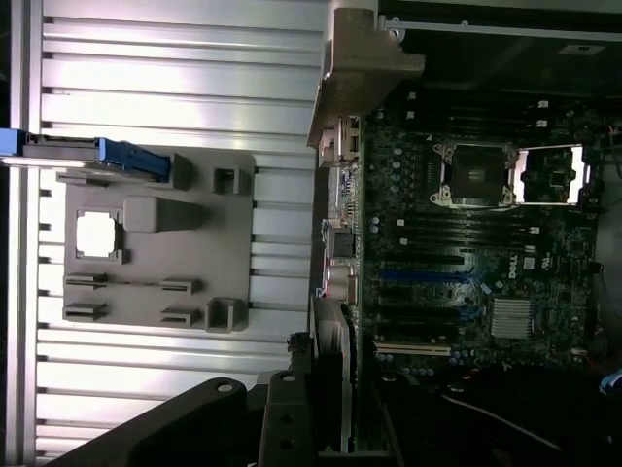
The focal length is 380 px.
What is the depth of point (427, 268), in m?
0.43
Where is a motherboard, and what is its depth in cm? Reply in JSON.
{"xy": [471, 190], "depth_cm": 42.4}
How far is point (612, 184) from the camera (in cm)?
42.7
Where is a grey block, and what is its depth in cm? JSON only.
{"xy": [227, 313], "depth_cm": 43.1}
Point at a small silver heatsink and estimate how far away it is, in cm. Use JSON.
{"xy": [510, 311], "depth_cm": 42.9}
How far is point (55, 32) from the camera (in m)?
0.44
